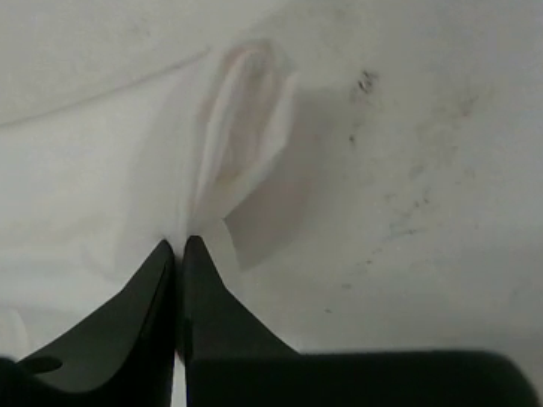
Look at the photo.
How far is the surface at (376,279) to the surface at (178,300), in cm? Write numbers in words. eleven centimetres
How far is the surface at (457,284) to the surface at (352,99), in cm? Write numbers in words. seven centimetres
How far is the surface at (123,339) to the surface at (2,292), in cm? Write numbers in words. twenty-nine centimetres
